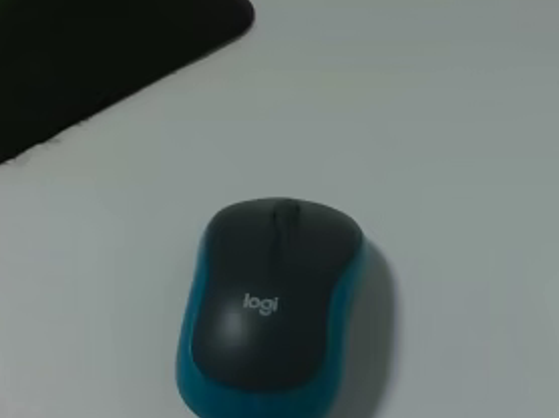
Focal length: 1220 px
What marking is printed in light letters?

The word "logi" is printed in light letters.

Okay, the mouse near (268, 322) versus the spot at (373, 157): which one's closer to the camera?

Pretty sure it's the mouse near (268, 322).

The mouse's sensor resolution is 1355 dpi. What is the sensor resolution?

1355 dpi

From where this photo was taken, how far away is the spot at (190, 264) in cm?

Its depth is about 45.2 centimetres.

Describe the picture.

A black and teal Logi computer mouse sits on a pale surface, with part of a dark, flat object in the upper left corner.

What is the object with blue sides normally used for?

It is used to move a pointer and click on things on a computer.

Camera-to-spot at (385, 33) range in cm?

Roughly 52.8 centimetres.

